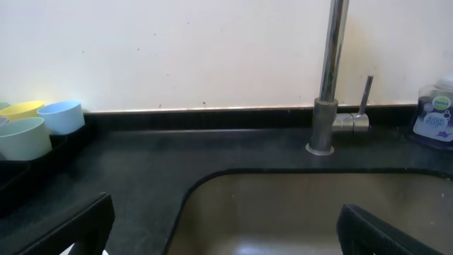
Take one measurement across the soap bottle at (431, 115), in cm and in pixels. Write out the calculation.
Real size ~ 10.6 cm
Opposite edges: (431, 85), (431, 146)
Size in the image = 146 - 85 = 61 px
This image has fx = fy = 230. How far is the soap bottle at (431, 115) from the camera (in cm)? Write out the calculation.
Depth = focal length * real size / size in the image = 230 * 10.6 / 61 = 40.0 cm
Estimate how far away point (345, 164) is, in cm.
36.8
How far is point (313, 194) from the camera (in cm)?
38.3
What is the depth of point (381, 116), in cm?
46.0
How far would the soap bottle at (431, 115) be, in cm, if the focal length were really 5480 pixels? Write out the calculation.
Depth = focal length * real size / size in the image = 5480 * 10.6 / 61 = 952.3 cm
